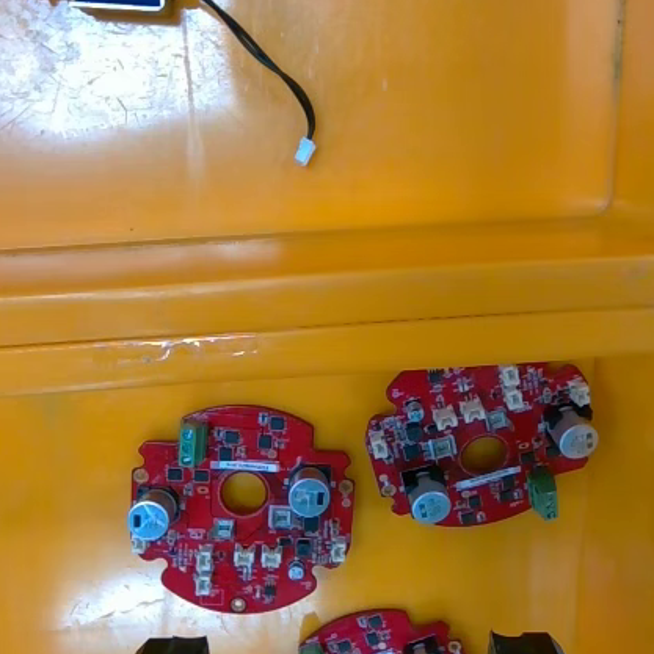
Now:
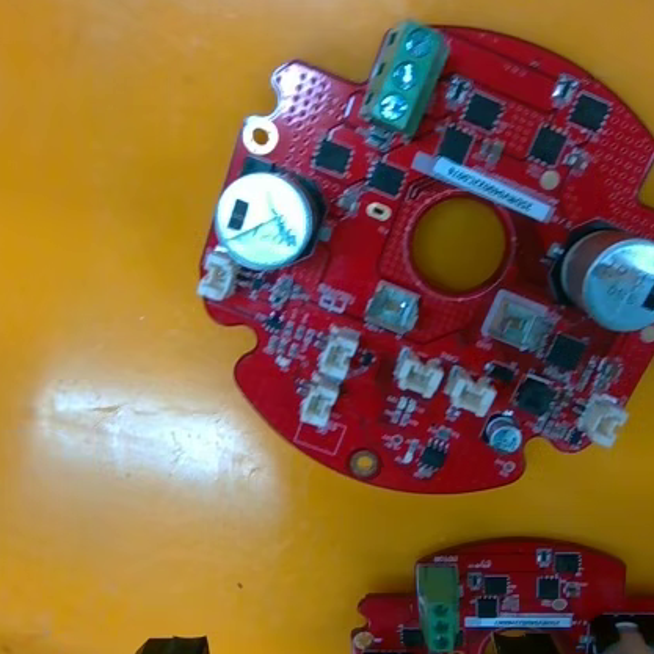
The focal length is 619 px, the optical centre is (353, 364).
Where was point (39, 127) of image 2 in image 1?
[41, 495]
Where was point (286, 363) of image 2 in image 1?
[184, 568]
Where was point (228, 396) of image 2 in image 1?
[166, 589]
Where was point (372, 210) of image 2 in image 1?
[200, 490]
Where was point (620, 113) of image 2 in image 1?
[290, 419]
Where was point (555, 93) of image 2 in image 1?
[259, 420]
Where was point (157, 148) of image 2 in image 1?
[97, 488]
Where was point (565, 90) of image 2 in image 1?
[263, 418]
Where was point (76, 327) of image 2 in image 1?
[80, 578]
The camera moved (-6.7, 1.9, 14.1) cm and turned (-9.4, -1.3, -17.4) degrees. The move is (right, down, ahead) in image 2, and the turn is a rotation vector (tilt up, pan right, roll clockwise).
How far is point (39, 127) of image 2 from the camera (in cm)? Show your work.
Match in image 1: (41, 495)
Lens distortion: small
Corrected for the turn = (41, 495) rotated by (9.4, 1.3, 17.4) degrees = (52, 298)
Disparity in y = 298 - 127 = 171 px
Pixels from centre = 298 - 364 = -66 px
Depth = (focal length * move down - pixels from centre * move ahead) / disparity = (619 * 1.9 - (-66) * 14.1) / 171 = (1176.1 - (-930.6)) / 171 = 2106.7 / 171 = 12.3 cm
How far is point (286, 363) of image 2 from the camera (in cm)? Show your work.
Match in image 1: (184, 568)
Lens distortion: small
Corrected for the turn = (184, 568) rotated by (9.4, 1.3, 17.4) degrees = (168, 406)
Disparity in x = 168 - 286 = -118 px
Pixels from centre = 168 - 353 = -185 px
Depth = (focal length * move right - pixels from centre * move ahead) / disparity = (619 * (-6.7) - (-185) * 14.1) / (-118) = (-4147.3 - (-2608.5)) / (-118) = -1538.8 / (-118) = 13.0 cm
